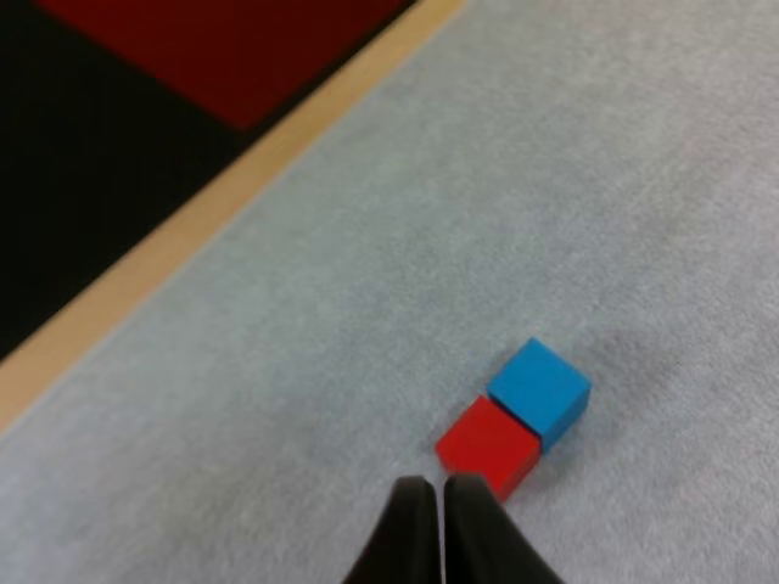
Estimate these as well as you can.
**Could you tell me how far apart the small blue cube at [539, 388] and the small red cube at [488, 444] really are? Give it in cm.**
3.9

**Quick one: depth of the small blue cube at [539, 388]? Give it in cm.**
37.4

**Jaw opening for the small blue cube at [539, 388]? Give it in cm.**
4.5

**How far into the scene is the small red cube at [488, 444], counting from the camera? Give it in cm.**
36.5

